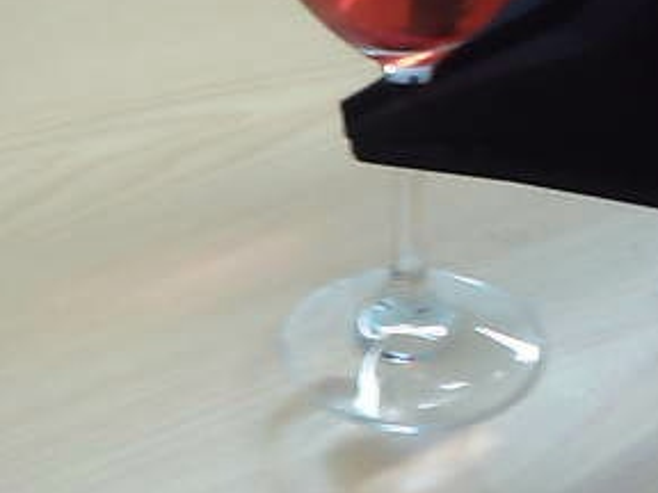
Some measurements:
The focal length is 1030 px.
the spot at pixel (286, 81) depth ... 52.1 cm
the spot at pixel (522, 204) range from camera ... 44.3 cm
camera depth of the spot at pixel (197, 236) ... 40.0 cm
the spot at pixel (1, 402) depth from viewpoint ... 31.4 cm
